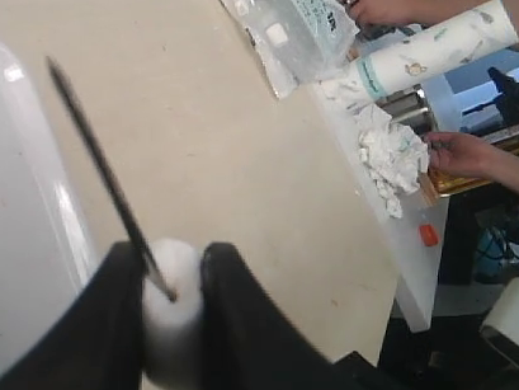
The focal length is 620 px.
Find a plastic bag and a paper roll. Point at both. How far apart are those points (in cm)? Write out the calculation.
Plastic bag: at (301, 32), depth ≈ 78.6 cm
Paper roll: at (479, 32), depth ≈ 81.4 cm
Offset across the image ≈ 23.4 cm
Depth offset = 81.4 - 78.6 = 2.8 cm
Straight-line distance = sqrt(offset across the image^2 + depth offset^2) = sqrt(23.4^2 + 2.8^2) = 23.6 cm
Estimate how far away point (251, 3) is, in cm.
75.5
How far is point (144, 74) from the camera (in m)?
0.514
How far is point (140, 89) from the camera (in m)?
0.499
